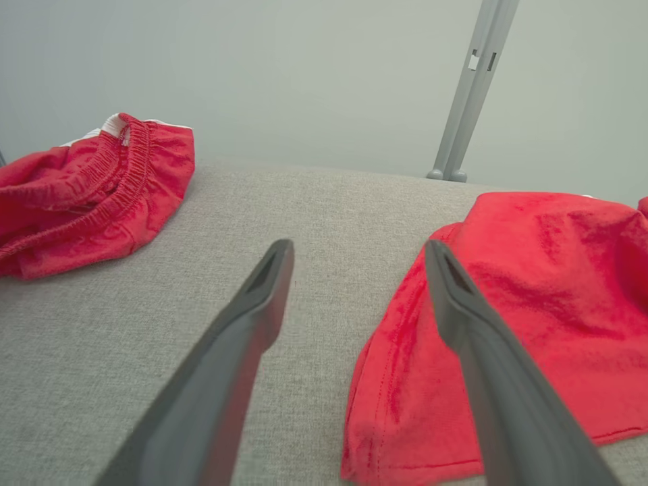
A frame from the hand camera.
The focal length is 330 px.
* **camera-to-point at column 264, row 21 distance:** 56cm
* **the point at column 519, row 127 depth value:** 69cm
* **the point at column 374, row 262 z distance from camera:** 26cm
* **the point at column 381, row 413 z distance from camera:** 16cm
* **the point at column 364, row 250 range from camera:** 28cm
